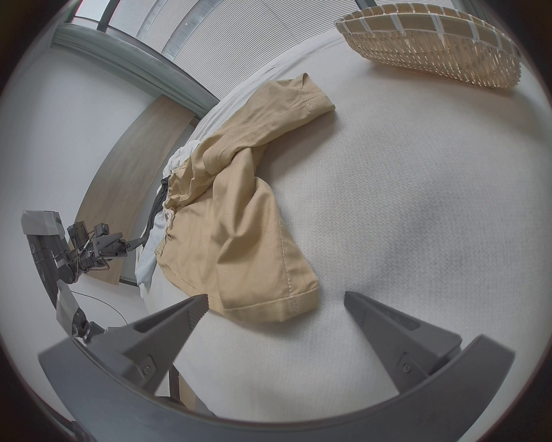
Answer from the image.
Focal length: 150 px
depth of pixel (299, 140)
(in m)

Around 0.148 meters.

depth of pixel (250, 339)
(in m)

Around 0.101 meters.

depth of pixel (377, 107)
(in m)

Around 0.096 meters.

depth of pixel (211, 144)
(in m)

Around 0.212 meters.

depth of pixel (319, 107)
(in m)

Around 0.112 meters.

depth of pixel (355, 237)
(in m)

Around 0.082 meters.

